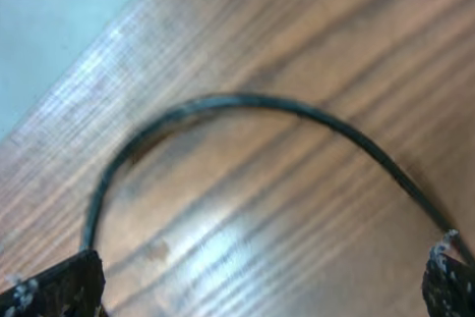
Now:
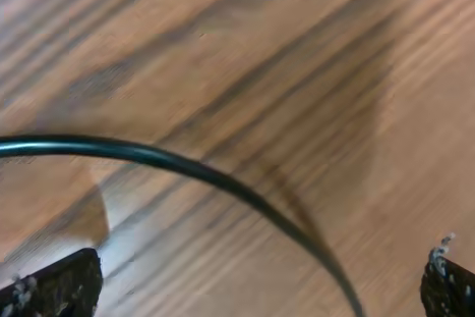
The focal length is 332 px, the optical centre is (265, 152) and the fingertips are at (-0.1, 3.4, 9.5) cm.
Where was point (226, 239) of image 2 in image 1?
[353, 206]
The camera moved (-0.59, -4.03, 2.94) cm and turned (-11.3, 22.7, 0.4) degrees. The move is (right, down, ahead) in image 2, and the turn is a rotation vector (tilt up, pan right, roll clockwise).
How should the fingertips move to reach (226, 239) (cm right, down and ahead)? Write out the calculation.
Same point in image 1: (353, 206)
Lens distortion: small
Without the rotation = (353, 206) rotated by (11.3, -22.7, -0.4) degrees = (219, 139)
Shift in y = 139 − 239 = -100 px
Pixels from centre = 139 − 152 = -13 px
Depth = (focal length × move down − pixels from centre × move ahead) ÷ shift = (332 × (-4.03) − (-13) × 2.94) ÷ (-100) = (-1337.96 − (-38.22)) ÷ (-100) = -1299.74 ÷ (-100) = 13.0 cm
Right of the camera = (x − centre x) × depth ÷ focal length = (226 − 265) × 13.0 ÷ 332 = -1.5 cm
Down from the camera = (y − centre y) × depth ÷ focal length = (239 − 152) × 13.0 ÷ 332 = 3.4 cm
Offset = (right, down, depth) − fingertips = (-1.5, 3.4, 13.0) − (-0.1, 3.4, 9.5) = (-1.4, 0.0, 3.5) cm
Between the fingers? no
